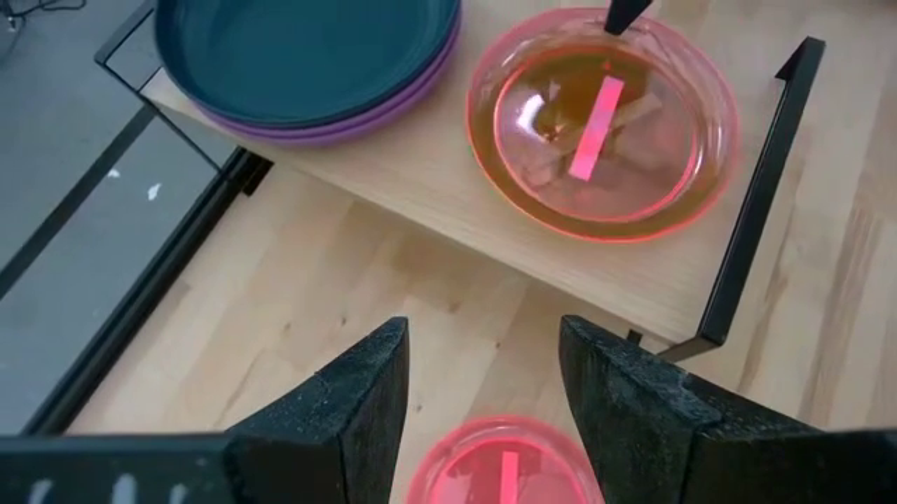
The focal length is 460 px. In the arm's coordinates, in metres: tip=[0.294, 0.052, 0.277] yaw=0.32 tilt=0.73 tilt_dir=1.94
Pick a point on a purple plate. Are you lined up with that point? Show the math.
Purple plate: at (356, 129)
Where the gripper would land, going straight down: (480, 408)
Gap right in the picture ≈ -0.072 m
Gap up in the picture ≈ 0.147 m
Picture right, in the arm's axes = (cos(yaw), sin(yaw)) = (cos(0.32), sin(0.32)) = (0.949, 0.315)
Picture up, in the arm's axes = (-sin(yaw), cos(yaw)) = (-0.315, 0.949)
Move = gap right * picture right + gap up * picture up = -0.072 * (0.949, 0.315) + 0.147 * (-0.315, 0.949) = (-0.115, 0.117) m
Target = tip + move = (0.294, 0.052) + (-0.115, 0.117) = (0.179, 0.169) m
Distance to move = sqrt((-0.115)^2 + 0.117^2) = 0.164 m
Lined up (within 0.02 m)? 0.164 >= 0.02, so no
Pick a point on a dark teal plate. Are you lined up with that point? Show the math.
Dark teal plate: at (303, 51)
Where the gripper would land, going straight down: (480, 408)
Gap right in the picture ≈ -0.111 m
Gap up in the picture ≈ 0.208 m
Picture right, in the arm's axes = (cos(yaw), sin(yaw)) = (cos(0.32), sin(0.32)) = (0.949, 0.315)
Picture up, in the arm's axes = (-sin(yaw), cos(yaw)) = (-0.315, 0.949)
Move = gap right * picture right + gap up * picture up = -0.111 * (0.949, 0.315) + 0.208 * (-0.315, 0.949) = (-0.171, 0.162) m
Target = tip + move = (0.294, 0.052) + (-0.171, 0.162) = (0.123, 0.214) m
Distance to move = sqrt((-0.171)^2 + 0.162^2) = 0.236 m
Lined up (within 0.02 m)? 0.236 >= 0.02, so no
